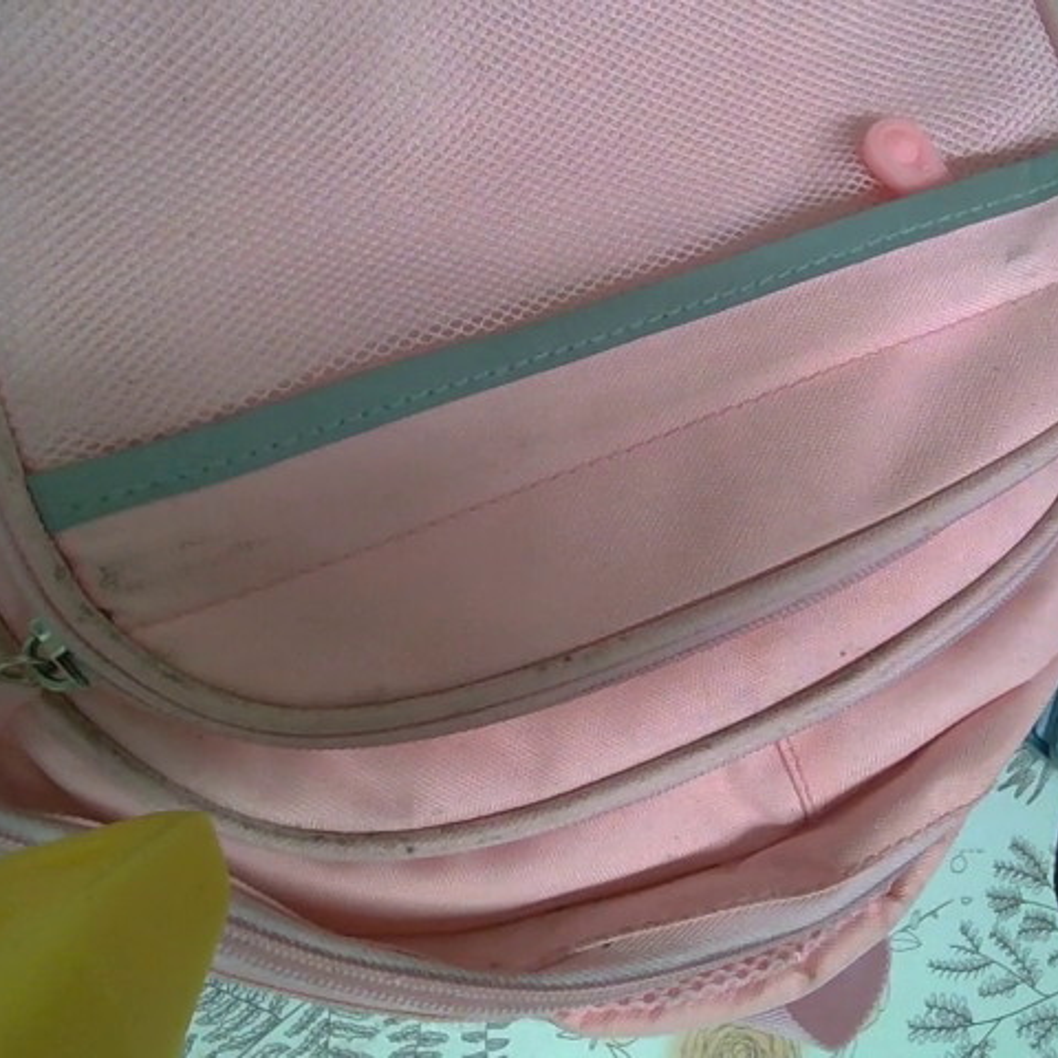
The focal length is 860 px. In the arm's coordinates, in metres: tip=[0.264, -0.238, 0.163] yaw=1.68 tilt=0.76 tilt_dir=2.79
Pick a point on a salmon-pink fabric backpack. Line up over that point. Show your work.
Salmon-pink fabric backpack: pixel (530, 452)
Where the gripper would land: (499, 793)
Error right in the picture: about 0.001 m
Error up in the picture: about 0.060 m
Picture right, in the arm's axes = (cos(yaw), sin(yaw)) = (cos(1.68), sin(1.68)) = (-0.109, 0.994)
Picture up, in the arm's axes = (-sin(yaw), cos(yaw)) = (-0.994, -0.109)
Move = error right * picture right + error up * picture up = 0.001 * (-0.109, 0.994) + 0.060 * (-0.994, -0.109) = (-0.060, -0.006) m
Target = tip + move = (0.264, -0.238) + (-0.060, -0.006) = (0.204, -0.244) m
Distance to move = sqrt((-0.060)^2 + (-0.006)^2) = 0.060 m
Lined up before the move (within 0.02 m)? 0.060 >= 0.02, so no
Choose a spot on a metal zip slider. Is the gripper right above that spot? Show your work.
Metal zip slider: pixel (45, 666)
Where the gripper would land: (499, 793)
Error right in the picture: about -0.073 m
Error up in the picture: about 0.022 m
Picture right, in the arm's axes = (cos(yaw), sin(yaw)) = (cos(1.68), sin(1.68)) = (-0.109, 0.994)
Picture up, in the arm's axes = (-sin(yaw), cos(yaw)) = (-0.994, -0.109)
Move = error right * picture right + error up * picture up = -0.073 * (-0.109, 0.994) + 0.022 * (-0.994, -0.109) = (-0.014, -0.075) m
Target = tip + move = (0.264, -0.238) + (-0.014, -0.075) = (0.250, -0.313) m
Distance to move = sqrt((-0.014)^2 + (-0.075)^2) = 0.076 m
Lined up (within 0.02 m)? 0.076 >= 0.02, so no
